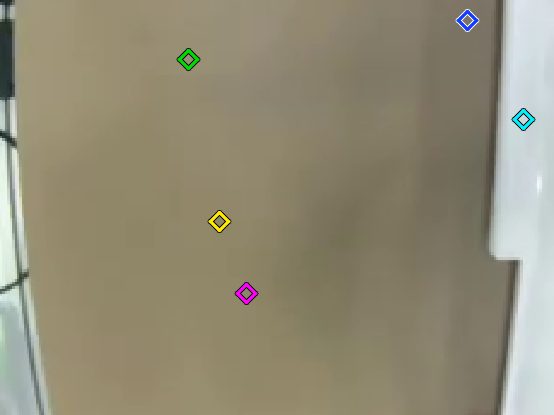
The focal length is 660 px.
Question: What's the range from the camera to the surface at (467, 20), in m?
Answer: 0.286 metres

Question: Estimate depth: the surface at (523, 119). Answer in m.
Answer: 0.268 metres

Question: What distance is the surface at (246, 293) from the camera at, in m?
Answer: 0.330 metres

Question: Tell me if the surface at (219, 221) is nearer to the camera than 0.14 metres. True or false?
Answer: false

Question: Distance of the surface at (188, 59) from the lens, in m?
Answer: 0.310 metres

